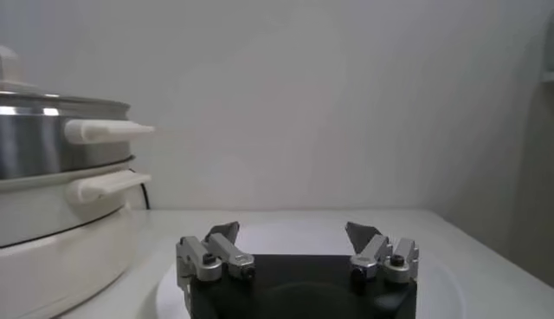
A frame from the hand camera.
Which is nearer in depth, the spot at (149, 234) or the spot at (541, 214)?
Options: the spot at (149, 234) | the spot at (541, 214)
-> the spot at (149, 234)
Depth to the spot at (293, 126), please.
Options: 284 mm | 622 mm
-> 622 mm
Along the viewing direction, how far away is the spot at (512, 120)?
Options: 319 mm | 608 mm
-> 608 mm
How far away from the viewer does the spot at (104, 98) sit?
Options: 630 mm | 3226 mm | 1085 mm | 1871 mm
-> 630 mm
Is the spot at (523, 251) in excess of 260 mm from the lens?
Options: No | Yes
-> Yes
